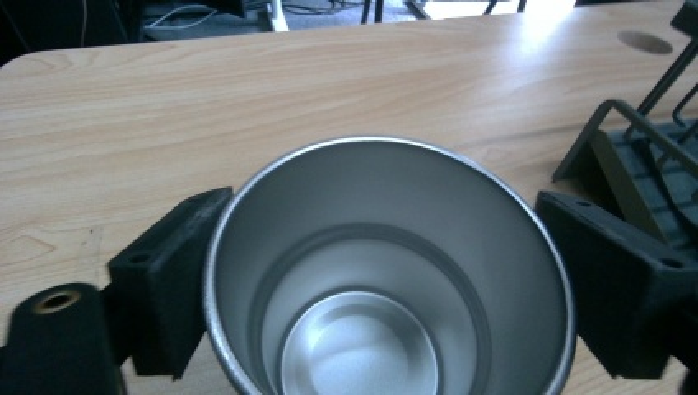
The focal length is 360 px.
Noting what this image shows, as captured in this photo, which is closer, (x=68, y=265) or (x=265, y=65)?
(x=68, y=265)

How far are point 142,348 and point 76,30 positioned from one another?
4.237 feet

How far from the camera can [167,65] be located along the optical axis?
10.86 inches

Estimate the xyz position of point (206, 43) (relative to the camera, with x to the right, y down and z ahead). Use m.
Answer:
(-0.121, -0.131, 0.301)

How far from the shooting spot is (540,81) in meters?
0.289

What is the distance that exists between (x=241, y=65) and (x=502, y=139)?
20.4 centimetres

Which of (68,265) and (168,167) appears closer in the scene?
(68,265)

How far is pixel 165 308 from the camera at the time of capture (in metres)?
0.065

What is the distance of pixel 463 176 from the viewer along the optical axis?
87 mm

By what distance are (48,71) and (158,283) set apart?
29.5cm

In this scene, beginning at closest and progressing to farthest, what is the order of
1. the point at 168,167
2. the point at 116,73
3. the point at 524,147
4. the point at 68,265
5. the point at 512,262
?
the point at 512,262 → the point at 68,265 → the point at 168,167 → the point at 524,147 → the point at 116,73

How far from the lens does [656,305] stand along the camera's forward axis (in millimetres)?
63

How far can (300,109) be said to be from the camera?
0.812 ft

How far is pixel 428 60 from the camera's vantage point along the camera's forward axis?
0.301m

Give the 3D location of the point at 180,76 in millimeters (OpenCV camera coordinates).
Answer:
(-127, -91, 267)

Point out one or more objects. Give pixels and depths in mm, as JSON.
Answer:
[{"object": "steel cup", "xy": [387, 272], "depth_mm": 111}]

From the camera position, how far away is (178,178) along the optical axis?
0.657ft

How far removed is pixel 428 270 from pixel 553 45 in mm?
328
